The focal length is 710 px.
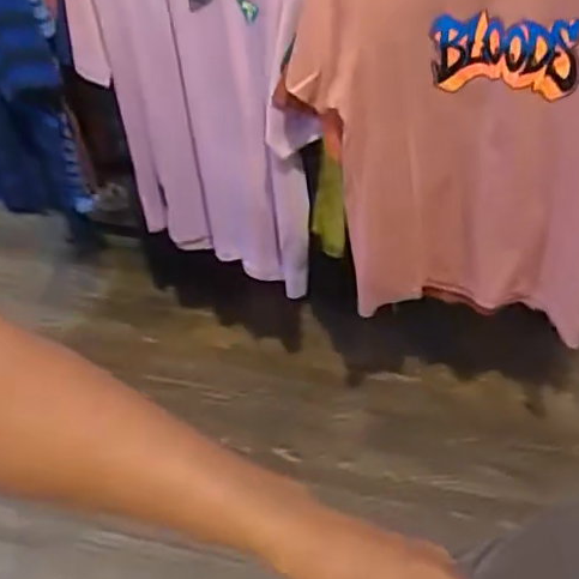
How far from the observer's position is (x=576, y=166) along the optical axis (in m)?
0.96

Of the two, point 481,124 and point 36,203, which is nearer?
point 481,124

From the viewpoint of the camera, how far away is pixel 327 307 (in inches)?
65.80

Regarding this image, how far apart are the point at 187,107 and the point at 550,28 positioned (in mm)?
693

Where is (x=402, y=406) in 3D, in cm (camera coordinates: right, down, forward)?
(25.3, 26.0, 158.7)

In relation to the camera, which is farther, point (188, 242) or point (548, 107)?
point (188, 242)

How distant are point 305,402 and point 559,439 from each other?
559 millimetres

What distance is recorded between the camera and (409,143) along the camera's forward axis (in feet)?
3.34

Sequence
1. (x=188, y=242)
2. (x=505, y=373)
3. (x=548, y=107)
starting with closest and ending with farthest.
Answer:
(x=548, y=107), (x=188, y=242), (x=505, y=373)

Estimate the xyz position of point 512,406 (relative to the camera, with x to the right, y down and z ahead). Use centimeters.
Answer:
(49.1, 25.8, 154.3)

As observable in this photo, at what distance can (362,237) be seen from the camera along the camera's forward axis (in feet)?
3.75

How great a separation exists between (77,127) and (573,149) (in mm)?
893

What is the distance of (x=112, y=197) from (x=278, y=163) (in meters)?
0.93

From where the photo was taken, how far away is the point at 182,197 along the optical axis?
140.0 cm

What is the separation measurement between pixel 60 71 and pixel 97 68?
0.06m

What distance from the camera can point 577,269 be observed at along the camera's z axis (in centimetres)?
108.2

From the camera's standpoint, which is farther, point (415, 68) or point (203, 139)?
point (203, 139)

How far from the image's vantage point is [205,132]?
1.30 meters

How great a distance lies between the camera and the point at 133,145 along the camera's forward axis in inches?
55.28

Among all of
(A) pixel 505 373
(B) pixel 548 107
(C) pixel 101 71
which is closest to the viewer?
(B) pixel 548 107

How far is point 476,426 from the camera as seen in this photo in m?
1.53

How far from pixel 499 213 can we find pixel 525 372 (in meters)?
0.62

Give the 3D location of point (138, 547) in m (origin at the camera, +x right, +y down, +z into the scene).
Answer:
(-0.288, 0.495, 1.447)
